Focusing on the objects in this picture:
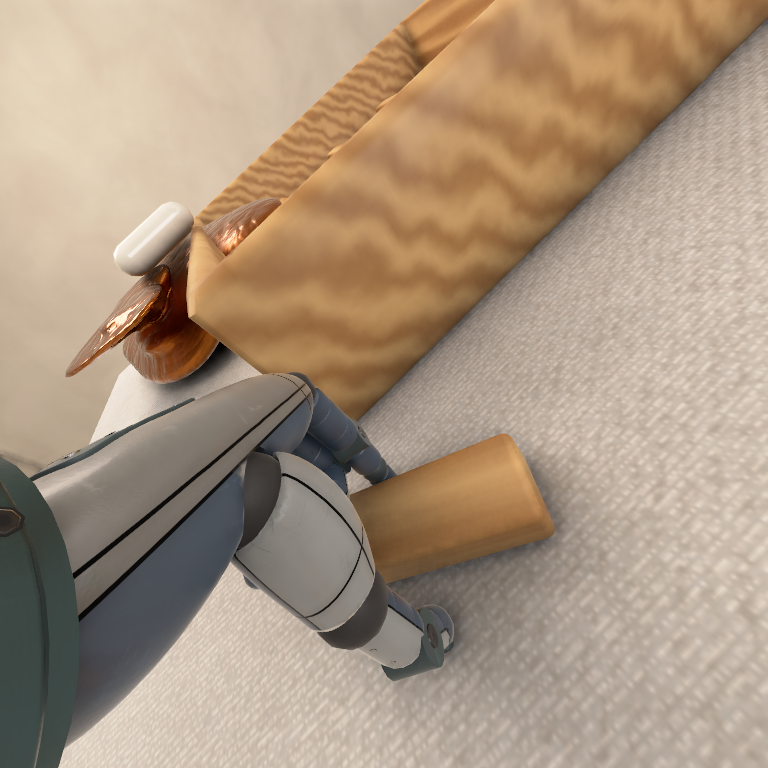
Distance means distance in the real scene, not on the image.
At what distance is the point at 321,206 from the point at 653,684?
222mm

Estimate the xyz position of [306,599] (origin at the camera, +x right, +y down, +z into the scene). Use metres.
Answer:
(-0.019, 0.052, 0.080)

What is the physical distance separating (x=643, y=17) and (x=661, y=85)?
0.047 meters

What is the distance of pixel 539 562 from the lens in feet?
0.435

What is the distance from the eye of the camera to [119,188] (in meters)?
1.648

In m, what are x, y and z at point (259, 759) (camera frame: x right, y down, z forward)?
(-0.055, 0.165, 0.147)

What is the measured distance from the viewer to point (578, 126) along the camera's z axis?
0.712 feet

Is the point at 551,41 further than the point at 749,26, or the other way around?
the point at 749,26

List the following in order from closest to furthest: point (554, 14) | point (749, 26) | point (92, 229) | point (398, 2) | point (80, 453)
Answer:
point (80, 453) < point (554, 14) < point (749, 26) < point (92, 229) < point (398, 2)

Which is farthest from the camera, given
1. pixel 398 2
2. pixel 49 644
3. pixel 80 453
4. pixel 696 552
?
pixel 398 2

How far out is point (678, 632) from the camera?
102mm

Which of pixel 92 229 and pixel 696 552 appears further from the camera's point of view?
pixel 92 229

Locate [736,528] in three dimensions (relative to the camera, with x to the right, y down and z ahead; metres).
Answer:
(0.114, 0.047, 0.108)

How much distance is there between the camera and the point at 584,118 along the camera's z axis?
8.52 inches

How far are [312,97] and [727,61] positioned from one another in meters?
2.165

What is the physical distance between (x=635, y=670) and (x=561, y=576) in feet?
0.098

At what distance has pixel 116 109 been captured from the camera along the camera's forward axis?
1.532 m

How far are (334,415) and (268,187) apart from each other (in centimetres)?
102.7

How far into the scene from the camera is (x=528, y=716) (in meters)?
0.110

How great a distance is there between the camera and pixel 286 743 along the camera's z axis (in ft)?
0.475

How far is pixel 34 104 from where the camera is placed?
1422mm

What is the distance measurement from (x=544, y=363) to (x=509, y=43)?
0.556 ft

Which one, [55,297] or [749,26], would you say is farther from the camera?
[55,297]
